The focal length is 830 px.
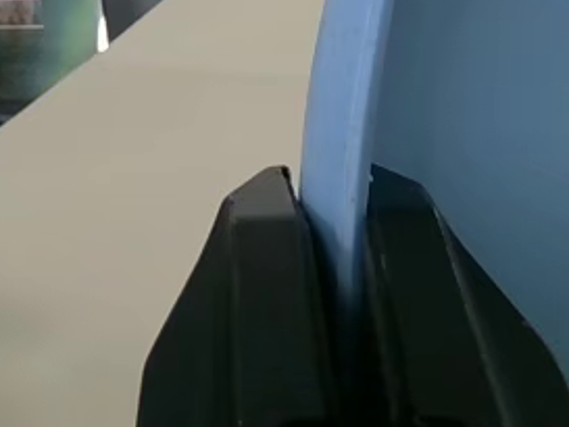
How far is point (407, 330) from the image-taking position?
69 millimetres

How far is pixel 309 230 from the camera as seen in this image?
0.267 feet

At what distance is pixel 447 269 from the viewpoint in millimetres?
74

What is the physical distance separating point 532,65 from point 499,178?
0.069ft

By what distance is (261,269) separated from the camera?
0.073 metres

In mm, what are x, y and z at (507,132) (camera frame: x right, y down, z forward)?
(36, -13, 135)

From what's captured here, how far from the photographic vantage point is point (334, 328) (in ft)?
0.257

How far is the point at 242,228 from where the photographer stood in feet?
0.251

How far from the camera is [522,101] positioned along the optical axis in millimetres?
138

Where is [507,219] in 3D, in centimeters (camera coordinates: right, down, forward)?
(3.6, 0.1, 13.7)

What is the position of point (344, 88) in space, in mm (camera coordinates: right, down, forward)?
(6, -12, 79)

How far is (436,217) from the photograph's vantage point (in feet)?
0.259

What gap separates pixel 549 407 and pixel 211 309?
28mm

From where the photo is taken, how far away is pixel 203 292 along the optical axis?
0.074 m
